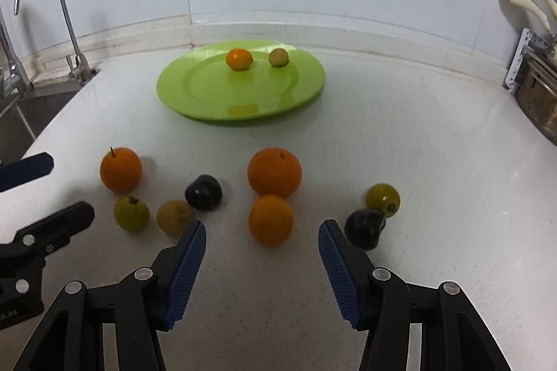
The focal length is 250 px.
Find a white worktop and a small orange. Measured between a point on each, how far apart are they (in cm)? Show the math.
White worktop: pixel (444, 244), depth ≈ 15.9 cm
Small orange: pixel (271, 218), depth ≈ 15.8 cm
Offset across the image ≈ 14.6 cm
Depth offset = 15.9 - 15.8 = 0.1 cm
Distance = √(offset across the image² + depth offset²) = √(14.6² + 0.1²) = 14.6 cm
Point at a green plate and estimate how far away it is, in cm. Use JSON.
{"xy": [193, 88], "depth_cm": 31.2}
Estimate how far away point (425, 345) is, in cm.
5.0
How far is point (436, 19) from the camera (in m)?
0.344
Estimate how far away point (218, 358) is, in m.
0.115
